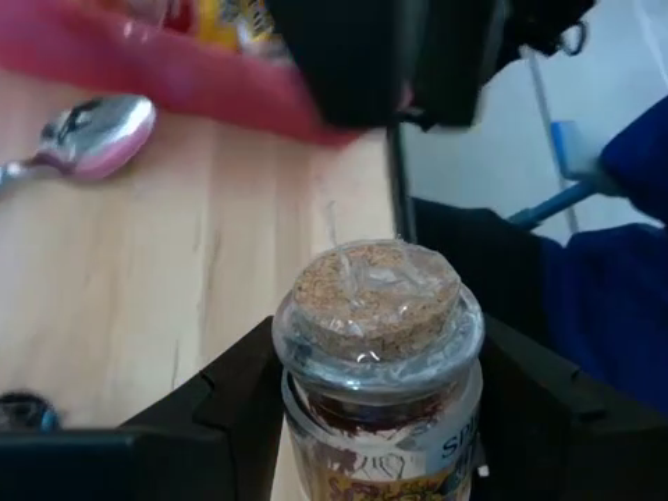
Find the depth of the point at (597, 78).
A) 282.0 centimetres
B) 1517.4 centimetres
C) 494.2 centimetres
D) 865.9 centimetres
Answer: A) 282.0 centimetres
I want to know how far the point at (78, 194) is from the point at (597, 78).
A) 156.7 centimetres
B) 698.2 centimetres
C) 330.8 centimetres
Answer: C) 330.8 centimetres
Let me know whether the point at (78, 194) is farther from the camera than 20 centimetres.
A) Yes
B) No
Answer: A) Yes
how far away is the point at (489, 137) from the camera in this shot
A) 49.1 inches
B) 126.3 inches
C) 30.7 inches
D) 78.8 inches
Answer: D) 78.8 inches
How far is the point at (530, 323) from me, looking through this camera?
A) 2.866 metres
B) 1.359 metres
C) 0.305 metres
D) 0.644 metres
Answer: D) 0.644 metres
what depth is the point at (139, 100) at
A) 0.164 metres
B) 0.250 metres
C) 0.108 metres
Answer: B) 0.250 metres
